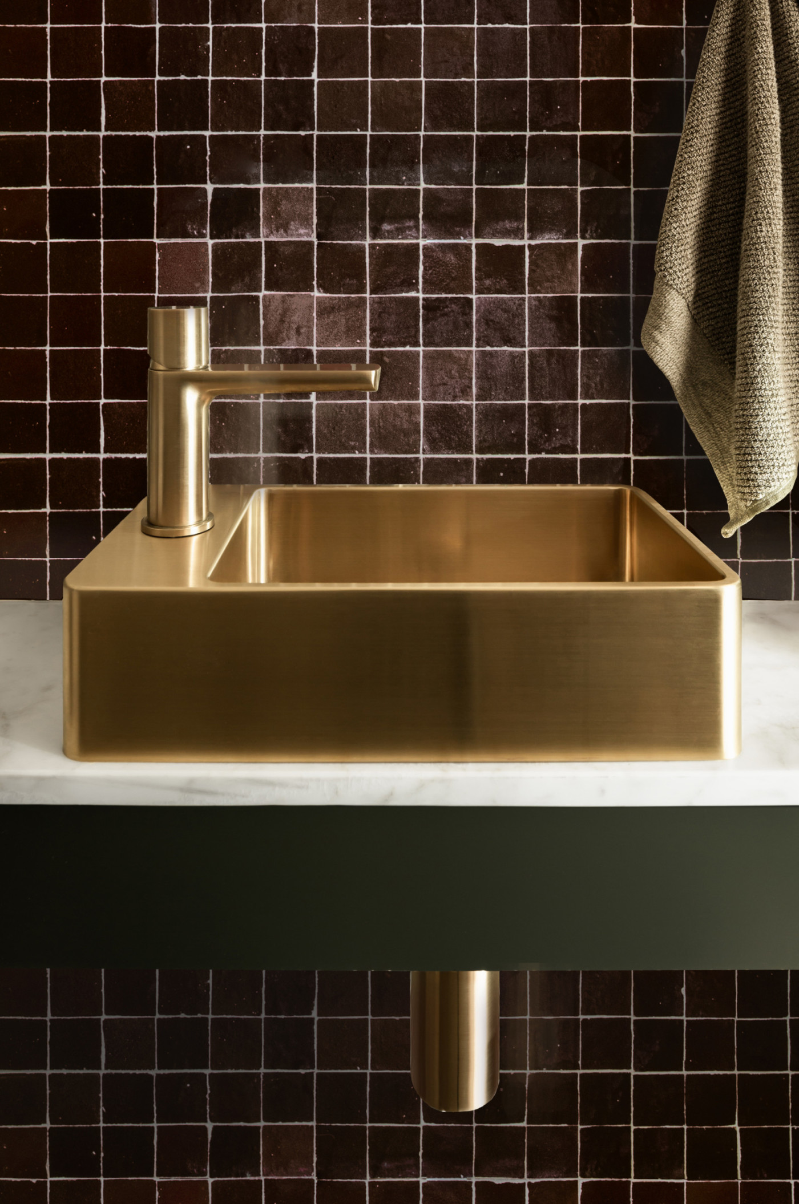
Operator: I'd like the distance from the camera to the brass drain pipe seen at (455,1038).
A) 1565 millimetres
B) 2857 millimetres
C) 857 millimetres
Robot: C) 857 millimetres
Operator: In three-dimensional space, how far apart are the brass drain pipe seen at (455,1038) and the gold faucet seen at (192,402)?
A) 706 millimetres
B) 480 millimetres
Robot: B) 480 millimetres
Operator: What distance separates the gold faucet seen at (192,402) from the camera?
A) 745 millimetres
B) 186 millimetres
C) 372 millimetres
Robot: A) 745 millimetres
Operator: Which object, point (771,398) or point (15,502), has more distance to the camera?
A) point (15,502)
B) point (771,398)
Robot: A) point (15,502)
